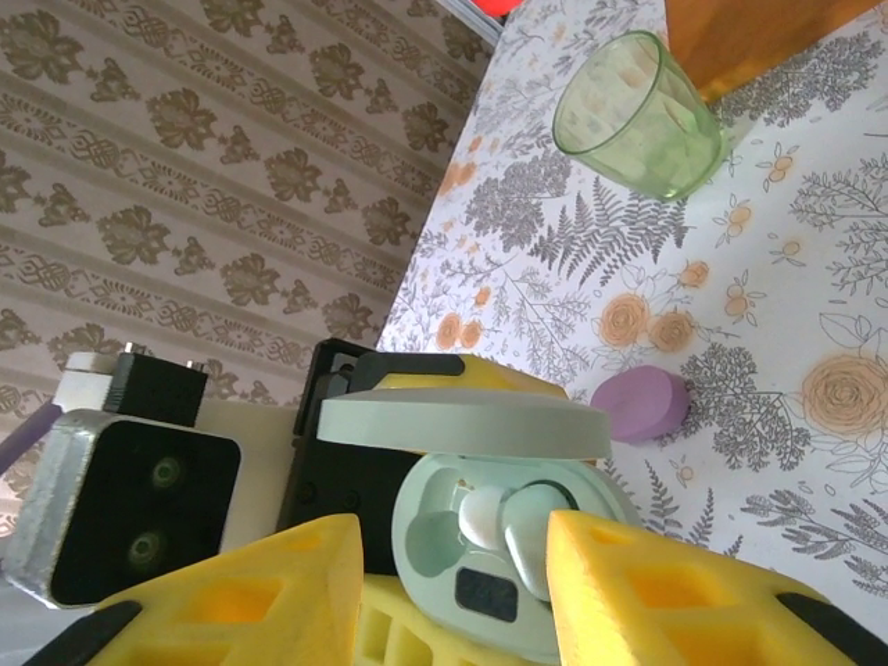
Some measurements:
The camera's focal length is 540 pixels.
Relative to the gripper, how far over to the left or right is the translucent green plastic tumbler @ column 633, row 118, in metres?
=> 0.106 metres to the right
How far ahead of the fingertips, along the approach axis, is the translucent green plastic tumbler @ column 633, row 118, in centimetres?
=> 25.9 centimetres
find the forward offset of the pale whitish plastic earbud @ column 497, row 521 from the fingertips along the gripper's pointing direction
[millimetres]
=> 13 millimetres
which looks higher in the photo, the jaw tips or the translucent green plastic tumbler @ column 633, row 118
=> the translucent green plastic tumbler @ column 633, row 118
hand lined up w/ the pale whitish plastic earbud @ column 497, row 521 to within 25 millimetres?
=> yep
